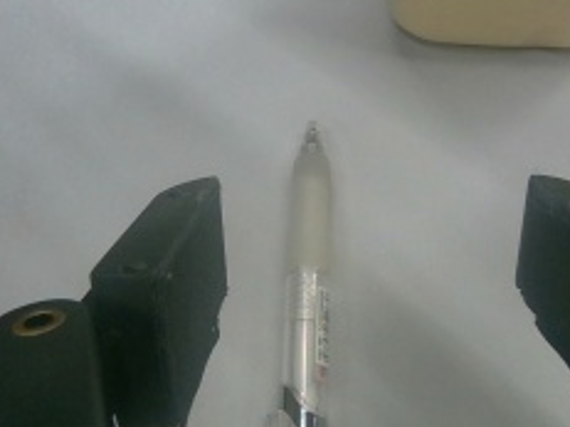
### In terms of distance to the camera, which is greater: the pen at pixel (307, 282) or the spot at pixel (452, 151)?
the spot at pixel (452, 151)

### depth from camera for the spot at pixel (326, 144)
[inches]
7 inches

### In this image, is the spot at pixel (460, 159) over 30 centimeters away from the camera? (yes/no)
no

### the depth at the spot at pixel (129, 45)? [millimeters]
214 millimeters

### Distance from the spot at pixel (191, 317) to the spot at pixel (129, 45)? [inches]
6 inches

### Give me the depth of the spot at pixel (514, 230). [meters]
0.15 meters

